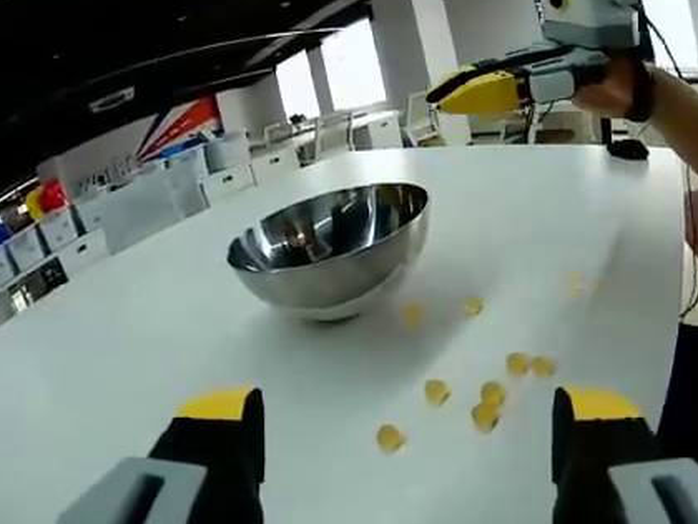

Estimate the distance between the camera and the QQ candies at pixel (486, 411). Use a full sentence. Measured from the camera, the QQ candies at pixel (486, 411) is 19.2 centimetres away.
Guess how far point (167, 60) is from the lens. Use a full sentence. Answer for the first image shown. The camera is separated from point (167, 60) by 457.4 centimetres.
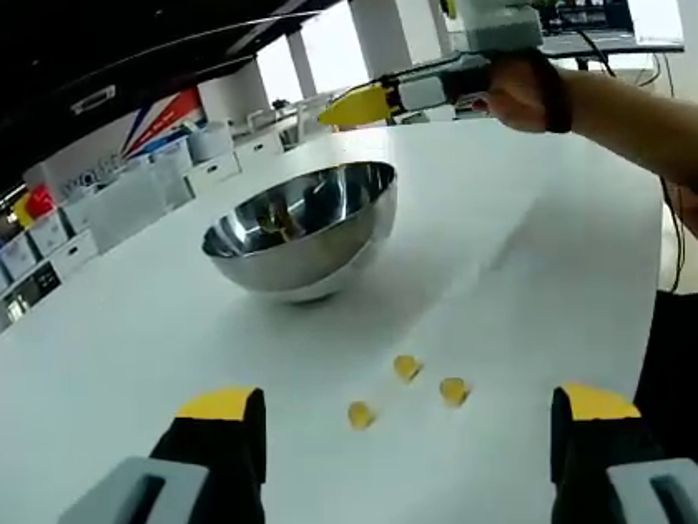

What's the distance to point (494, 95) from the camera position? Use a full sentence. From the viewpoint of this photo, point (494, 95) is 24.6 centimetres away.
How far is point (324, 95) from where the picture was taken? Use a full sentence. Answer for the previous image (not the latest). The estimated depth of point (324, 95) from the camera is 555.0 centimetres.
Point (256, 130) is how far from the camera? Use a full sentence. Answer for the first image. Relative to the camera, point (256, 130) sits at a depth of 651.0 centimetres.
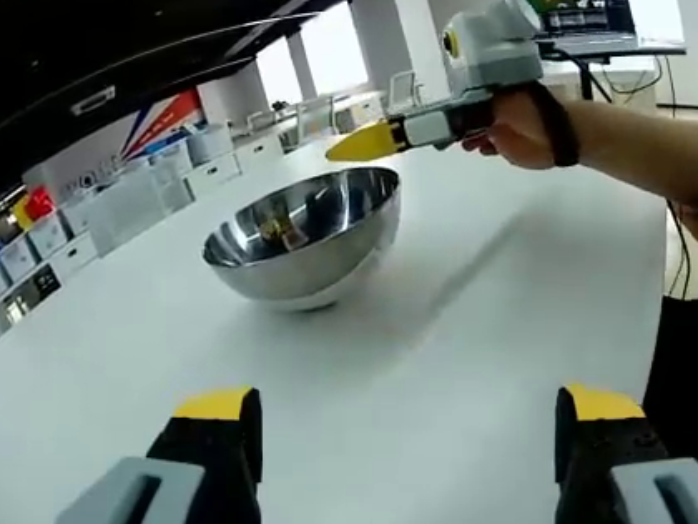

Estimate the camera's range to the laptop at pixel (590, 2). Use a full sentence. Measured from the camera, the laptop at pixel (590, 2) is 56.1 centimetres away.
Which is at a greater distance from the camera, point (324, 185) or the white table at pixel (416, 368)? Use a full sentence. Of point (324, 185) and the white table at pixel (416, 368), the camera is farther from point (324, 185).
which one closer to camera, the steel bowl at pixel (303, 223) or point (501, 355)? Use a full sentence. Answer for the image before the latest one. Between the steel bowl at pixel (303, 223) and point (501, 355), the one that comes first in depth is point (501, 355).
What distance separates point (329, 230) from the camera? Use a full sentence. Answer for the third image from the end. Relative to the camera, point (329, 230) sits at a depth of 38.6 centimetres.
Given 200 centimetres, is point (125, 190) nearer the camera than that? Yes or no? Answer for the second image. Yes.
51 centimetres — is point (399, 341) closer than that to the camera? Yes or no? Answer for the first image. Yes.
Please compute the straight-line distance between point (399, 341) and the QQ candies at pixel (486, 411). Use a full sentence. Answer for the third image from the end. Between point (399, 341) and the QQ candies at pixel (486, 411), the distance is 10.3 centimetres.
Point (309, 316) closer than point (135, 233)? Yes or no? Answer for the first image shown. Yes.
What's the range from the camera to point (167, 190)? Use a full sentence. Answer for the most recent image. As far as I can tell, point (167, 190) is 126.3 centimetres from the camera.
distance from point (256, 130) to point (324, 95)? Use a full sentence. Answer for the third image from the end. Measured point to point, point (256, 130) and point (324, 95) are 173.9 centimetres apart.
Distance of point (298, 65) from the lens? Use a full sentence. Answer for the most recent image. Relative to the camera, point (298, 65) sits at a depth of 535.6 centimetres.
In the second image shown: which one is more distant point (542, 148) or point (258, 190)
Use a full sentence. Comparing how far point (542, 148) and point (258, 190) are from the camera, the farther is point (258, 190).
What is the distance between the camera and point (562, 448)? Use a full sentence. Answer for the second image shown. The range from the camera to point (562, 448) is 7.5 centimetres.
